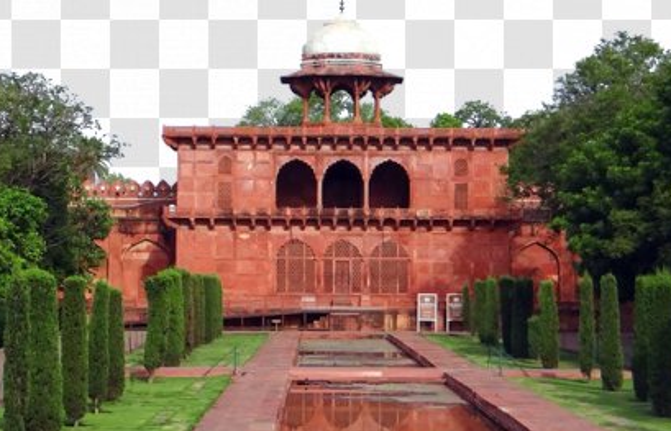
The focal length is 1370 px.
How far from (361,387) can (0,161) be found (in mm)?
11946

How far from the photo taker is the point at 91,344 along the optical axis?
23.2m

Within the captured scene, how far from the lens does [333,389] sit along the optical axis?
97.2 feet

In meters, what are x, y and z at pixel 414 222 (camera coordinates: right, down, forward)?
(3.14, 0.26, 54.65)

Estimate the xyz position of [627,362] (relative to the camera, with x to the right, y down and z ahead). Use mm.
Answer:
(7735, 3906, 36455)

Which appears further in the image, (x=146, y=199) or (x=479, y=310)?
(x=146, y=199)

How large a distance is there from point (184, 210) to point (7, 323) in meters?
36.4

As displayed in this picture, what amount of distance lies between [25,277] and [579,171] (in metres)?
23.7

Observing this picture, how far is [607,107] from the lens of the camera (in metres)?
45.3

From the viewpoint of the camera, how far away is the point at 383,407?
25.8 metres

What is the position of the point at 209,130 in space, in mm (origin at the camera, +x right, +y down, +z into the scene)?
(-5084, -3437, 55206)

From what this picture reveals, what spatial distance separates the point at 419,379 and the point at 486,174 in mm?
25639

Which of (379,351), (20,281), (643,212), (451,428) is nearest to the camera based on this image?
(20,281)

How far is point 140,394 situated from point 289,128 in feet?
97.1

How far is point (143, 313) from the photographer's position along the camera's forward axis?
177ft

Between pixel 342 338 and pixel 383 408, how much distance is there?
79.6ft

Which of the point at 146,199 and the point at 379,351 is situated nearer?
the point at 379,351

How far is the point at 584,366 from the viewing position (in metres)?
30.1

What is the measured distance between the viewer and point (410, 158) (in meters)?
55.8

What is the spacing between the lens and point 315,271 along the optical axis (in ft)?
180

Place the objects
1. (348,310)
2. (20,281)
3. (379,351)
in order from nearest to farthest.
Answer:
1. (20,281)
2. (379,351)
3. (348,310)

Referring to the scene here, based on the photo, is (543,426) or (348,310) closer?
(543,426)

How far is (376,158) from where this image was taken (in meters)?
55.7
